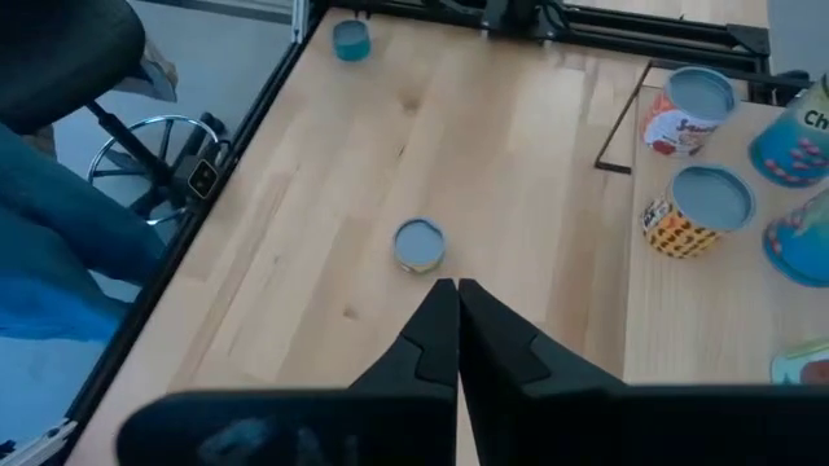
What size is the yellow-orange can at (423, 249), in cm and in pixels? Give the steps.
True span ~ 7.0 cm
Edge pixels: (400, 226), (438, 264)
Span in the image = sqrt((438 - 400)**2 + (264 - 226)**2) = 54 px
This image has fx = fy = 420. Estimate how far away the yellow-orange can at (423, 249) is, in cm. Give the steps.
Depth = focal length * true span / span in the image = 420 * 7.0 / 54 = 54.4 cm
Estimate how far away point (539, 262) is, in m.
0.531
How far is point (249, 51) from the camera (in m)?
1.926
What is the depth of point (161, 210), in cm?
149.7
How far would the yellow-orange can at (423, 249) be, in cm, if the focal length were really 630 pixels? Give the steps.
Depth = focal length * true span / span in the image = 630 * 7.0 / 54 = 81.7 cm
